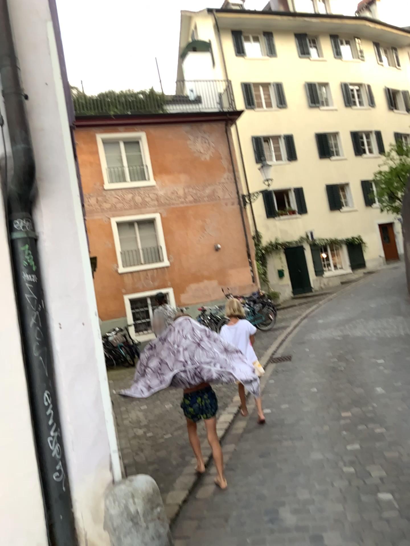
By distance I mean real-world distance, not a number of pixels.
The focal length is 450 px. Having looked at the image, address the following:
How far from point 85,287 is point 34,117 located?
3.03ft

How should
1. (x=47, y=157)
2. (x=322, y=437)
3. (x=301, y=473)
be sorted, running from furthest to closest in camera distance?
(x=322, y=437) > (x=301, y=473) > (x=47, y=157)

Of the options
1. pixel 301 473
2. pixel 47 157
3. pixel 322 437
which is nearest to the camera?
pixel 47 157

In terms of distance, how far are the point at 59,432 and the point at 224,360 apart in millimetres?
1341

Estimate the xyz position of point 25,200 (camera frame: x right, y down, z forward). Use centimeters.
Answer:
(-89, -35, 224)

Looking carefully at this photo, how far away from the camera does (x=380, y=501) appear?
2750mm

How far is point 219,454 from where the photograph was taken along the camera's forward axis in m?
3.83

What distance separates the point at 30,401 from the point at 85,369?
0.98 ft

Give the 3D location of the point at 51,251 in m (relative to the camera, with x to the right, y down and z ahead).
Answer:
(-0.79, -0.10, 2.32)

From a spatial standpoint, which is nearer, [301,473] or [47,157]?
[47,157]

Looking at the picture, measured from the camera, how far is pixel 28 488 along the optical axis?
6.81ft

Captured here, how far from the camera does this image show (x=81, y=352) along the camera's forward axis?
2.32 m

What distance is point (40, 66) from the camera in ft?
7.90

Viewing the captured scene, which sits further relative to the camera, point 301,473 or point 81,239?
point 301,473

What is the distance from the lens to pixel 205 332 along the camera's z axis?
3422mm

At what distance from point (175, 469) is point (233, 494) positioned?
681mm

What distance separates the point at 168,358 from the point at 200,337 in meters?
0.29

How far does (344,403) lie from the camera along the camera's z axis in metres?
4.63

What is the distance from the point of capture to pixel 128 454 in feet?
13.7

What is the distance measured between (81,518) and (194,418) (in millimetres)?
1233

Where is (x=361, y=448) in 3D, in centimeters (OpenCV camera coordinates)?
(121, 138, 354)

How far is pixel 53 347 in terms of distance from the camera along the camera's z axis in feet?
7.41
